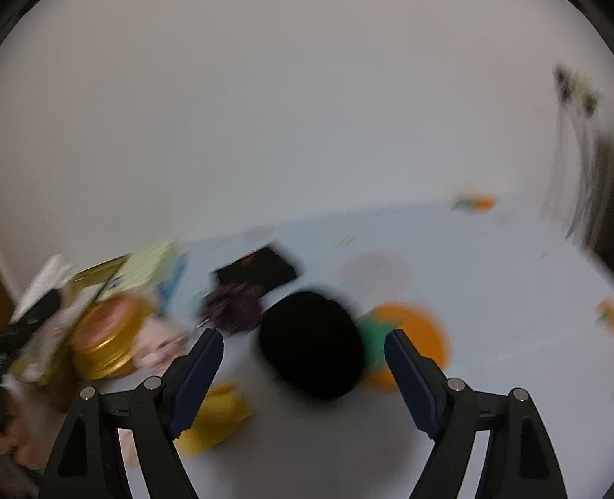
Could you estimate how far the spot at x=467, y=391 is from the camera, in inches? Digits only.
2.4

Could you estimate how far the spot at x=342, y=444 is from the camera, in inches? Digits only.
4.4

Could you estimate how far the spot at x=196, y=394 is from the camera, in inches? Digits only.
2.9

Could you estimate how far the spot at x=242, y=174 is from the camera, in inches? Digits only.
15.3

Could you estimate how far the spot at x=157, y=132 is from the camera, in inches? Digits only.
13.8

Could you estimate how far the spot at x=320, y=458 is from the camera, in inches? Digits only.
4.2

